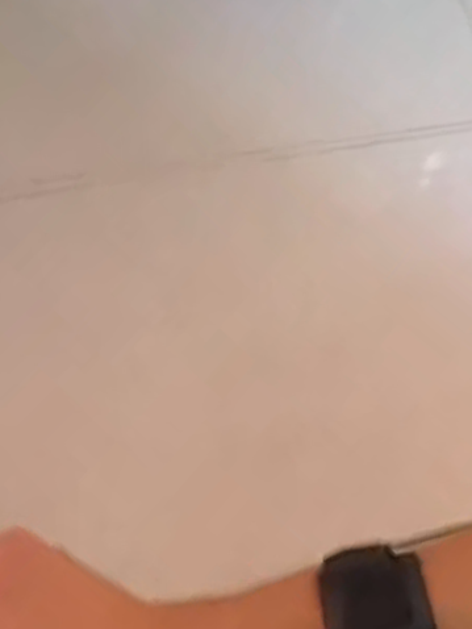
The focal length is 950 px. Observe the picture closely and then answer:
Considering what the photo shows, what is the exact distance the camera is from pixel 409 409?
33.66 inches

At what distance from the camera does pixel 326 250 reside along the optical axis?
88.3 centimetres

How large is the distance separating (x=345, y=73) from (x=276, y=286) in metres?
0.349

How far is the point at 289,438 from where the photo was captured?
850 mm

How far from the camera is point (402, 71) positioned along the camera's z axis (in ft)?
3.502

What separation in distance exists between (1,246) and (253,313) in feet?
0.755

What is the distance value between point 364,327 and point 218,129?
30.0 centimetres

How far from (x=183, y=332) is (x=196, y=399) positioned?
0.061 m

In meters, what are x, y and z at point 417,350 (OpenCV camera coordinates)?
(0.167, 0.033, 0.865)

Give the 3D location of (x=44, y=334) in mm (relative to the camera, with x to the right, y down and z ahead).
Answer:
(-167, 17, 852)

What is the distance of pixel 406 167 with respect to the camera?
3.007ft

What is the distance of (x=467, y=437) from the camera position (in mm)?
844

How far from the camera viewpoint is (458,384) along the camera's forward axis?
85.5 centimetres

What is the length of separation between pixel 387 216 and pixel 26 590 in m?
0.627

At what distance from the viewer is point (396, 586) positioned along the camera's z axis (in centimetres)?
32.5

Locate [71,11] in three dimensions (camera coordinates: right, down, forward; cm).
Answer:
(-17.0, -31.6, 98.2)

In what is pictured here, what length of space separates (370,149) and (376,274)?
0.409 feet

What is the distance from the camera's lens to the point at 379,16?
1.066m
